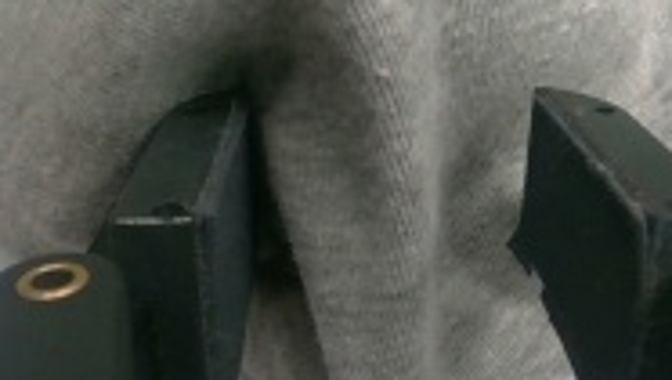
How far off is point [276, 12] from whoever took this picture (cm)? Leave out the unit.
8.4
What's the depth of point [467, 352] in this frame (cm)? Leave out the unit.
10.5
Does point [493, 74] sit beyond the 22 centimeters mark from the camera? (Y/N)
N
Point [74, 85] is how far from the camera (cm)? Leave out the unit.
8.9
Point [648, 186] — depth (cm)? Leave out the unit.
7.7
What's the distance to point [294, 316] from the camera position (cm)? Leave out the unit.
9.8
What's the depth to point [84, 153] (cm)? Leave out the unit.
9.2
What's the straight distance from point [276, 12] over to point [84, 153] (cm)? Leave out the unit.
2.9
